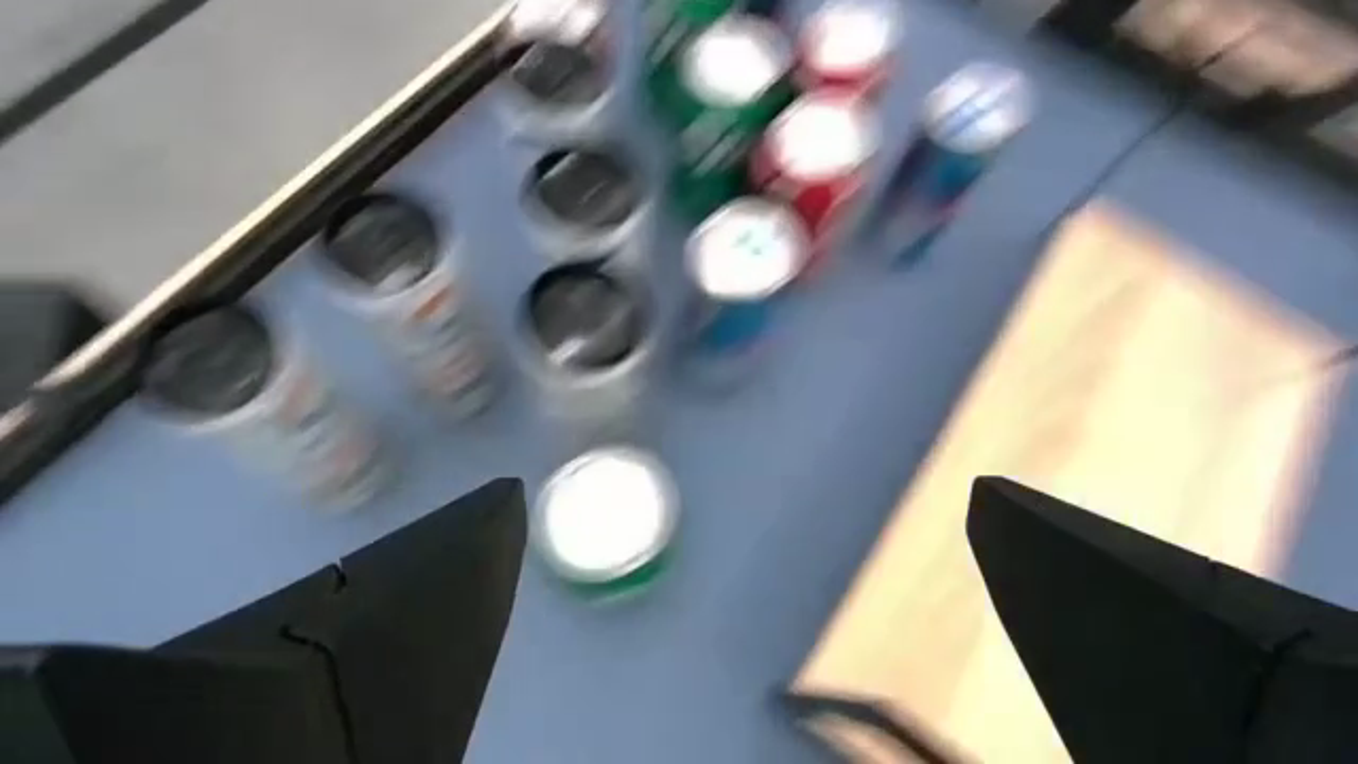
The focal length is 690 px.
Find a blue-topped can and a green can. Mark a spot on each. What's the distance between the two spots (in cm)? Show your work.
Blue-topped can: at (747, 247), depth ≈ 33.2 cm
Green can: at (733, 88), depth ≈ 38.8 cm
Difference across the image ≈ 10.2 cm
Depth difference = 38.8 - 33.2 = 5.6 cm
Total distance = sqrt(difference across the image^2 + depth difference^2) = sqrt(10.2^2 + 5.6^2) = 11.6 cm
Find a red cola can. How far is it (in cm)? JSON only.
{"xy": [822, 139], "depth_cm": 37.7}
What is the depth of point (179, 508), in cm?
38.1
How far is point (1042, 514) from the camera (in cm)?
8.8
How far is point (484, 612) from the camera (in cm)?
8.9
